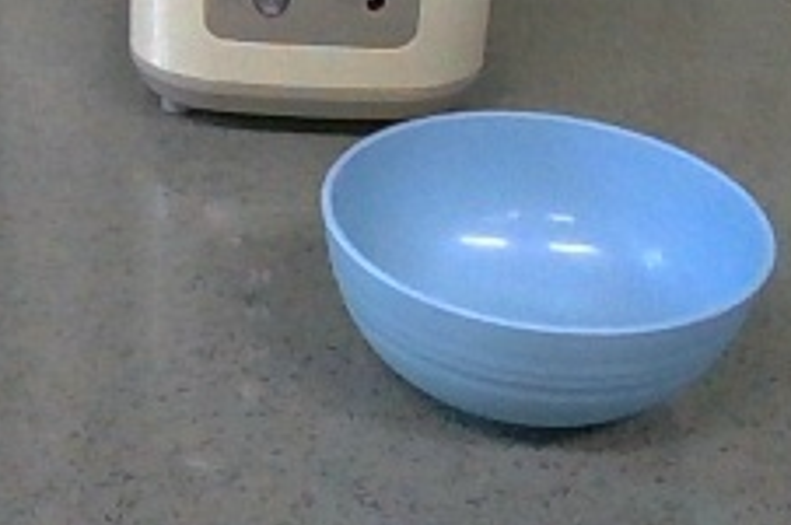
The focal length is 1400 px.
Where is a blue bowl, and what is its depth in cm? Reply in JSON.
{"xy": [544, 267], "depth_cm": 47.6}
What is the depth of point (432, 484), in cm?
39.7
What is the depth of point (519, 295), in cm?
46.9
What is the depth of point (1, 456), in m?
0.400
